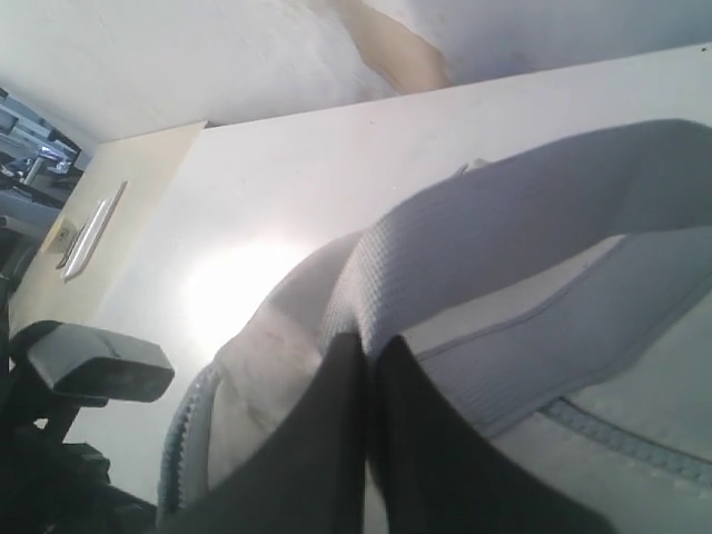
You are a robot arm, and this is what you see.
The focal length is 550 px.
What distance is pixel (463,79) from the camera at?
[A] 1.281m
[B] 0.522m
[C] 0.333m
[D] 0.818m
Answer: B
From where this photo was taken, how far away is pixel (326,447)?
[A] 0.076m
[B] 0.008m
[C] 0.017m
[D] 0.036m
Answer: A
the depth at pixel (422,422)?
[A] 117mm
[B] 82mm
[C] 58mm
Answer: B
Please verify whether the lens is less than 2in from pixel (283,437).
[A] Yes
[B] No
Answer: B
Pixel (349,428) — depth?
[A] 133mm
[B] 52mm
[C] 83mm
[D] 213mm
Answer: C
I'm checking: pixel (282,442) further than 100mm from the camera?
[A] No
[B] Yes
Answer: A
